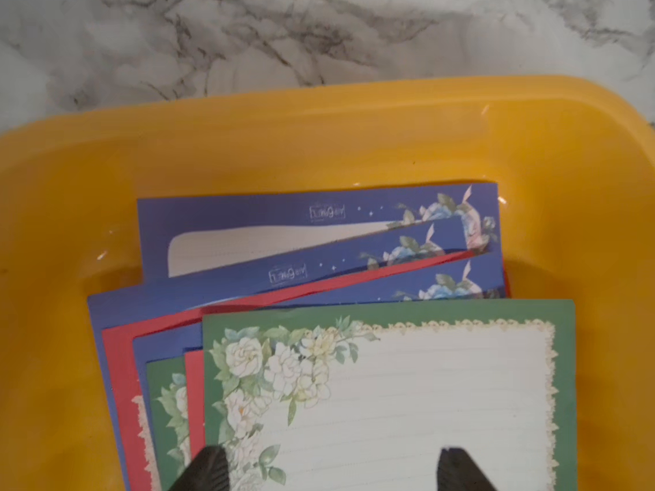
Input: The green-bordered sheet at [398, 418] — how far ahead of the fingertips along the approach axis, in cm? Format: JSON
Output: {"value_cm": 6.5}
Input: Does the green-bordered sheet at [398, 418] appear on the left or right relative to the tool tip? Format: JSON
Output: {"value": "right"}
